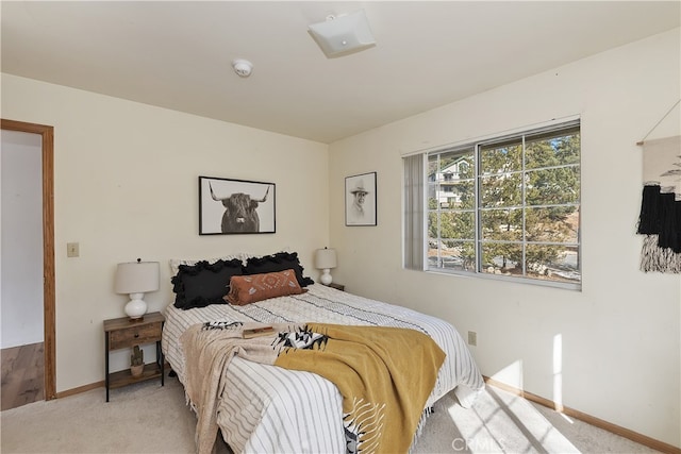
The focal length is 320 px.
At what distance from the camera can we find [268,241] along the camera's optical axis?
3.76 metres

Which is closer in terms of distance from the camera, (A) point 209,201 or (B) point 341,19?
(B) point 341,19

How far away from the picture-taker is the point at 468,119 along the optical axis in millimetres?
2805

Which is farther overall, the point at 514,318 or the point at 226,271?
the point at 226,271

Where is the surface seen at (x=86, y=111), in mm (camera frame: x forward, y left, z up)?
(2674, 2120, 969)

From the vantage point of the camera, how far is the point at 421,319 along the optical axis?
2.31 meters

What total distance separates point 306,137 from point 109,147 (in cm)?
207

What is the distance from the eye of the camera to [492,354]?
2674 mm

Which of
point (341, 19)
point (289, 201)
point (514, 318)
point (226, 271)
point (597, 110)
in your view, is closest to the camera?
point (341, 19)

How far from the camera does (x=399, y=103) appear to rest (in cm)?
294

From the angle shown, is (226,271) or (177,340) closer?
(177,340)

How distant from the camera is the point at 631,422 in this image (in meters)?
2.01

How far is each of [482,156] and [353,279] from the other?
2009mm

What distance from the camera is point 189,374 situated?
2047 millimetres

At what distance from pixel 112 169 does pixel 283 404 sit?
2.58 metres

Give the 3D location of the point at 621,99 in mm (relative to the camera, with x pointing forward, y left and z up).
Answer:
(2029, -1784, 809)

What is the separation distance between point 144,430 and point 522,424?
251 centimetres

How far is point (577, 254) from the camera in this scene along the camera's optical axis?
233 cm

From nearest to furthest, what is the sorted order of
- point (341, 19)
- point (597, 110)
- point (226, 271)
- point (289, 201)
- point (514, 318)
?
1. point (341, 19)
2. point (597, 110)
3. point (514, 318)
4. point (226, 271)
5. point (289, 201)

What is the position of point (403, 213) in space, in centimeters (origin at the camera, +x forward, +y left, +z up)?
(338, -67, 15)

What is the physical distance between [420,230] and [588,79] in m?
1.72

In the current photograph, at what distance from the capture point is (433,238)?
3225 millimetres

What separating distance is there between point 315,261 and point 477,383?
2.23m
